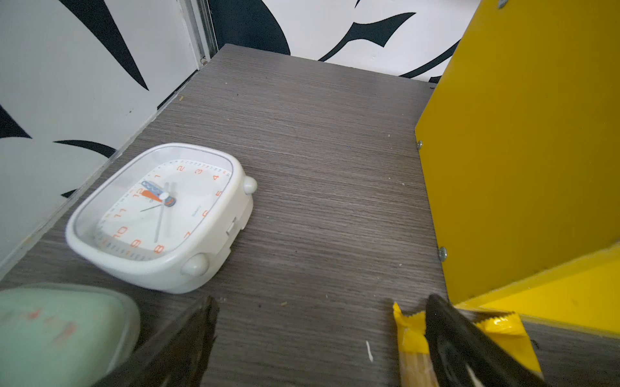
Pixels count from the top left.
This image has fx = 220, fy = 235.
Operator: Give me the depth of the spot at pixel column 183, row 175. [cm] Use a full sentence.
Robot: The spot at pixel column 183, row 175 appears at a camera distance of 16.0cm.
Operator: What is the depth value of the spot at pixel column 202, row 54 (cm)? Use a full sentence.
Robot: The spot at pixel column 202, row 54 sits 40.6cm from the camera.
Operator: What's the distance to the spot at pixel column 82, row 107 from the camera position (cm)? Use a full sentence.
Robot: From where the picture was taken, the spot at pixel column 82, row 107 is about 23.7cm away.
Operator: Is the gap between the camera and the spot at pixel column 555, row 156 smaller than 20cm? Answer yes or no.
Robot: Yes
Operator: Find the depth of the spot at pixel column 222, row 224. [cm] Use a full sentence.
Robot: The spot at pixel column 222, row 224 sits 13.8cm from the camera.
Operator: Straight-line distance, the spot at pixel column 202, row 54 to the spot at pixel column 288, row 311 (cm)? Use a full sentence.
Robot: From the spot at pixel column 202, row 54 to the spot at pixel column 288, row 311 it is 44.8cm.
